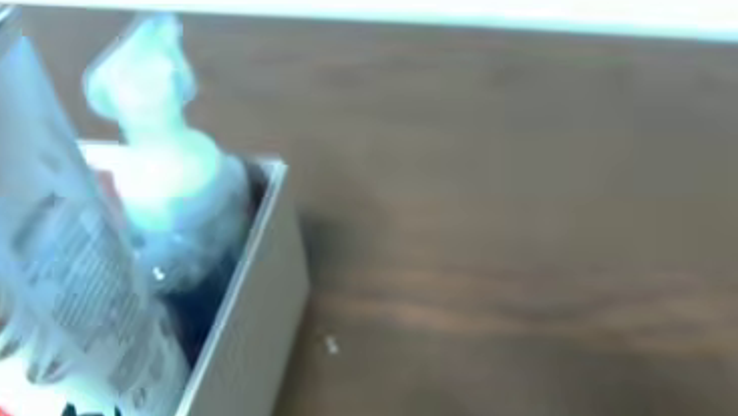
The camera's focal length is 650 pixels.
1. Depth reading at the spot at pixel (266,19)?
60.2 centimetres.
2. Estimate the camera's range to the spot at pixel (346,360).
33.8 centimetres.
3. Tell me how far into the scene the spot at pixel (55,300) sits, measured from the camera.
17.4 centimetres.
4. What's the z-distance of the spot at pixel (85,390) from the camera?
18.6 centimetres.
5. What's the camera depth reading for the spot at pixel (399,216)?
41.3 centimetres.
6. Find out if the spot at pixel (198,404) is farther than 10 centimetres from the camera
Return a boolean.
True
